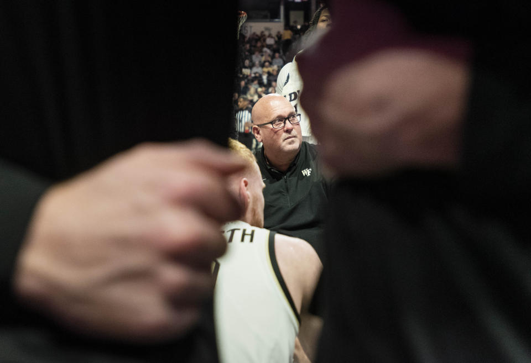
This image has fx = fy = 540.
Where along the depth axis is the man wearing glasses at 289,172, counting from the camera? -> About 233 centimetres.
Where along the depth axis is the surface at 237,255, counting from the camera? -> About 167 centimetres.
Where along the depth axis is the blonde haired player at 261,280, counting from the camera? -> About 165 centimetres.
